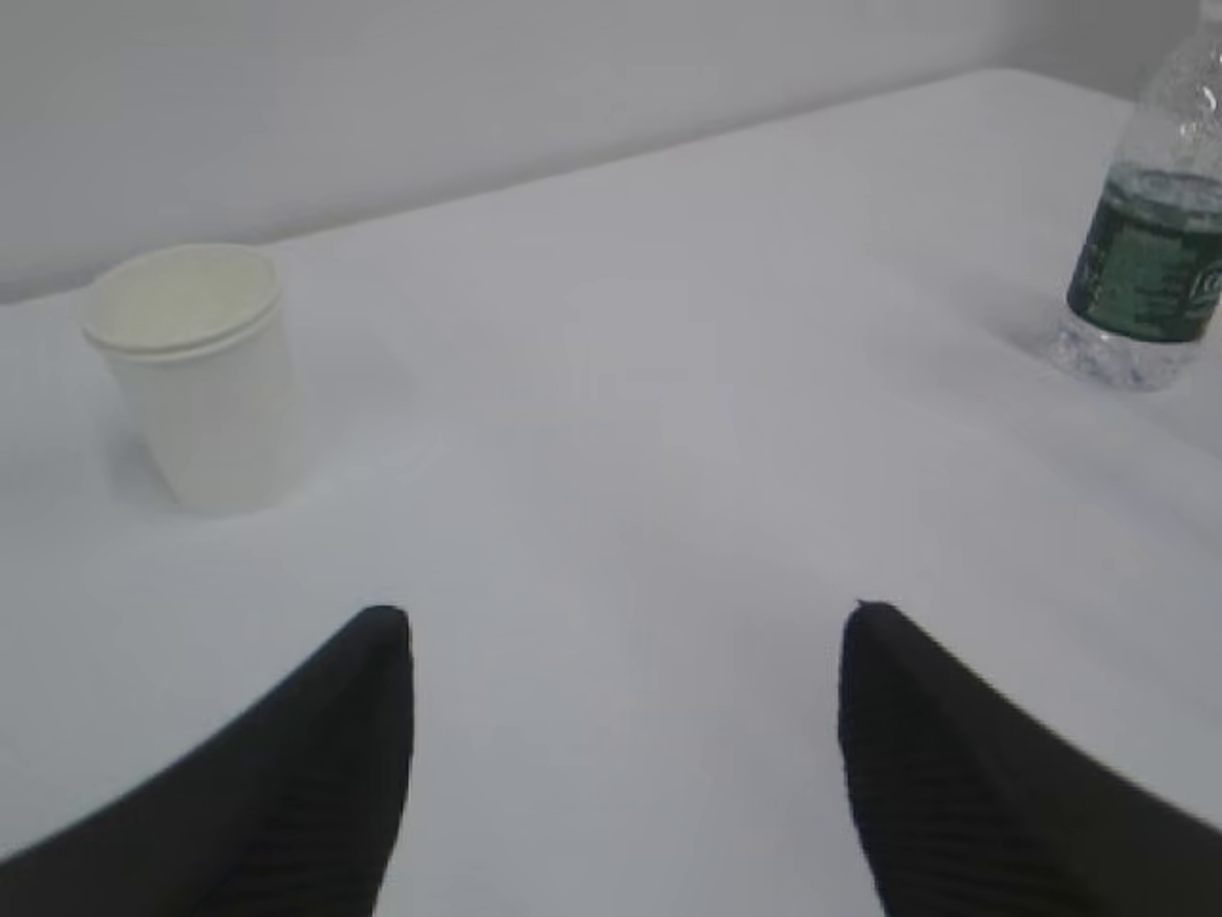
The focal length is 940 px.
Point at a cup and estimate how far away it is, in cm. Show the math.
Location: (197, 295)
Opposite edges: (173, 249), (209, 512)
Size in the image = sqrt((209 - 173)^2 + (512 - 249)^2) = 265 px
Physical size ≈ 10.3 cm
Depth = focal length * physical size / size in the image = 940 * 10.3 / 265 = 36.5 cm
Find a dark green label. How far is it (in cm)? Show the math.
Location: (1148, 277)
Opposite edges: (1127, 334), (1169, 226)
Size in the image = sqrt((1169 - 1127)^2 + (334 - 226)^2) = 116 px
Physical size ≈ 5.1 cm
Depth = focal length * physical size / size in the image = 940 * 5.1 / 116 = 41.3 cm
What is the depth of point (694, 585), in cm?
34.1
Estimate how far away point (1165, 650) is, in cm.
31.4
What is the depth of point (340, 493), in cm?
38.5
